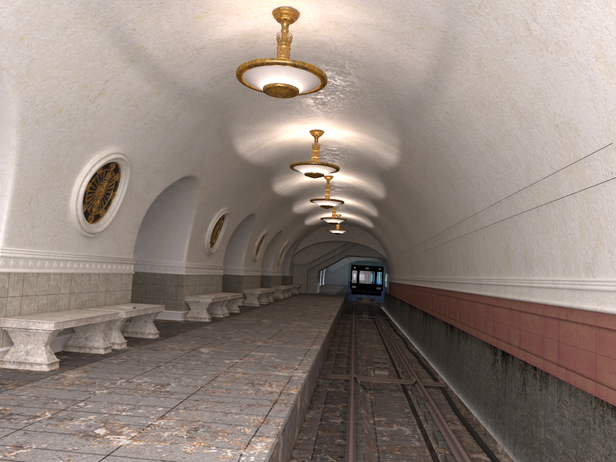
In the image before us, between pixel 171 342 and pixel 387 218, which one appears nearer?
pixel 171 342

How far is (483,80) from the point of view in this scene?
5293mm

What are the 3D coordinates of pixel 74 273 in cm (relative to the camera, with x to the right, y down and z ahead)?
(-302, 55, 692)

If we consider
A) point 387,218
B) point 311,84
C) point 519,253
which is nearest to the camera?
point 311,84

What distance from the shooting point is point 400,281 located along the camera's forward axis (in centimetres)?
2251

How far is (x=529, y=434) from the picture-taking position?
6077mm

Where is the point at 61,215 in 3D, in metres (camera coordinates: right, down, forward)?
(-2.99, -0.19, 6.46)

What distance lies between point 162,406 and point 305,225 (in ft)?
71.3

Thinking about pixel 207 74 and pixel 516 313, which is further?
pixel 207 74

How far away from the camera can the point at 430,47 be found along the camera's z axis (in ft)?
18.4

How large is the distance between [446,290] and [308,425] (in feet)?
16.5

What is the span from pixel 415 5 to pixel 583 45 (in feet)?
6.02

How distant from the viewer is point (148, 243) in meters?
11.5

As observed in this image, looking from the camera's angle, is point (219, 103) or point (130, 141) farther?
point (219, 103)

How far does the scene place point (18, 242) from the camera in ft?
18.9

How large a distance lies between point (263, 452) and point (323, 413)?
17.2 ft

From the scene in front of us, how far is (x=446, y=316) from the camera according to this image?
1129 centimetres

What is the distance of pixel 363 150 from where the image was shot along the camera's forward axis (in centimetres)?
1155

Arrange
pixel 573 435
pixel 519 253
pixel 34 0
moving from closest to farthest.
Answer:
pixel 34 0, pixel 573 435, pixel 519 253

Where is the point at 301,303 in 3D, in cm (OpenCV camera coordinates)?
(-27, 278, 2047)

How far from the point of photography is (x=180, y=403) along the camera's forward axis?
175 inches

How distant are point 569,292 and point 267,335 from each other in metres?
5.72

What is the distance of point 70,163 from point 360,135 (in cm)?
572
